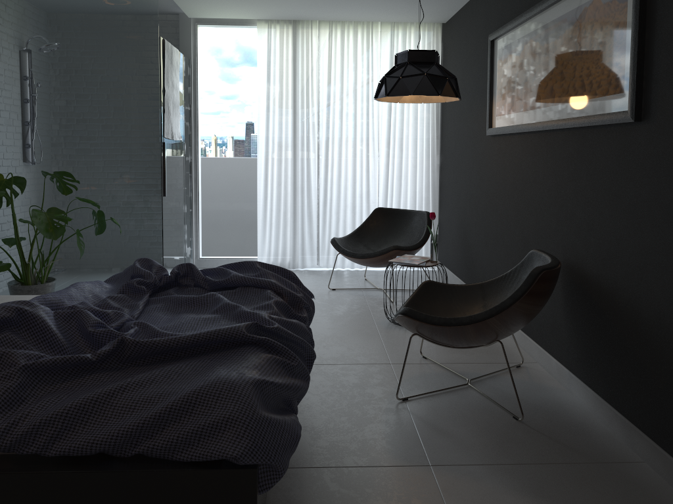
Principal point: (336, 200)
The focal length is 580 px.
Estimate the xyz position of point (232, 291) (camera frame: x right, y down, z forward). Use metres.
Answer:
(-0.46, 0.41, 2.59)

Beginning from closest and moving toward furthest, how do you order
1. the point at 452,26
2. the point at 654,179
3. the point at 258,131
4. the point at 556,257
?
the point at 654,179, the point at 556,257, the point at 452,26, the point at 258,131

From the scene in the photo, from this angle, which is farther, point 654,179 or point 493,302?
point 493,302

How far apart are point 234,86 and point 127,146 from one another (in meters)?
1.56

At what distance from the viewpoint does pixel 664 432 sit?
2.17 meters

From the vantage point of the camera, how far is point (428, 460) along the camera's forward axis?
2.28 metres

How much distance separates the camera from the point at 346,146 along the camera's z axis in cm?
583

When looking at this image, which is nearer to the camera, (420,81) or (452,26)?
(420,81)

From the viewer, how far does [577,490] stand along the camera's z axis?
208 centimetres

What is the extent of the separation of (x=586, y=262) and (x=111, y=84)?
145 inches

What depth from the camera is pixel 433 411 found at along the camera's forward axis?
2.71 meters

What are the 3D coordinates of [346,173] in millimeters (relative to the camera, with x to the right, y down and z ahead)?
(96, -269, 5852)

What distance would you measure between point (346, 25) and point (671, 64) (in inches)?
157

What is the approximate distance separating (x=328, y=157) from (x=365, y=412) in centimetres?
344

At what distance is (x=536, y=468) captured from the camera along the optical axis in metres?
2.22

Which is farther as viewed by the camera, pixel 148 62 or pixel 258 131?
pixel 258 131

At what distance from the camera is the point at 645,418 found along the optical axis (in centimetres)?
229

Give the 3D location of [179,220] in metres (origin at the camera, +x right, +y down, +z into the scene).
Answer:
(-1.44, 0.18, 5.30)

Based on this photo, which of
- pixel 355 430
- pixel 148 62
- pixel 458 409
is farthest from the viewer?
pixel 148 62

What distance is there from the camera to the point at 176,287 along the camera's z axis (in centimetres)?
279

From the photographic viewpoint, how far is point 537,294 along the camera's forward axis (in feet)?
8.61

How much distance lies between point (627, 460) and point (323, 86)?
170 inches

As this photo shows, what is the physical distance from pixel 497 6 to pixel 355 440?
3.13m
